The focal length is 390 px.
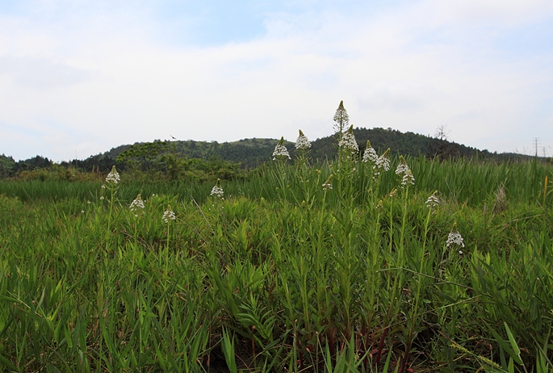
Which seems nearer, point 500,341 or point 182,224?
point 500,341

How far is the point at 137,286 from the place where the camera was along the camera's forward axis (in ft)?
7.99

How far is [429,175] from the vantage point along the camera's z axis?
6413 millimetres

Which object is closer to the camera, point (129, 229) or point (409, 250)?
point (409, 250)

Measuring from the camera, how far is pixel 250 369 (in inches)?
76.0

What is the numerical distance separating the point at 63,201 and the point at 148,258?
469 cm

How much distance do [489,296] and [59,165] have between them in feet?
63.8

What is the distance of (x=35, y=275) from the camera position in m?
2.19

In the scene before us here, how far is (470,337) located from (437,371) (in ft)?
0.93

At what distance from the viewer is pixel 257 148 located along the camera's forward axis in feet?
93.0

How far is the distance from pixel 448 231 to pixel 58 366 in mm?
3026

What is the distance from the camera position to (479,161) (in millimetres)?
9610

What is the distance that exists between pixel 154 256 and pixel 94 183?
7408mm

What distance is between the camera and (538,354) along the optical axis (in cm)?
181

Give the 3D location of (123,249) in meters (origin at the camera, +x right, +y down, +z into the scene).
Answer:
(-1.27, 0.52, 3.22)

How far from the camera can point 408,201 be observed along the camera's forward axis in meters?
3.21

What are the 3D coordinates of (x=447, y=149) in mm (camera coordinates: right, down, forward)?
(6355, -1381, 14722)

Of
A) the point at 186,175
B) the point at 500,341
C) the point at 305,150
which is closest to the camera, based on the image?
the point at 500,341

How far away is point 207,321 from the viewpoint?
82.7 inches

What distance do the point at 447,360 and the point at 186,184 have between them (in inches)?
318

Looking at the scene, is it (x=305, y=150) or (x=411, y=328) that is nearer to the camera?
(x=411, y=328)

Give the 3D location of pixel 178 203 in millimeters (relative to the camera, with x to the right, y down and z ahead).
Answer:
(-1269, 219, 4988)

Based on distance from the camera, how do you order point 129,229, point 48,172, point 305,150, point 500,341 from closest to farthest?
point 500,341
point 305,150
point 129,229
point 48,172
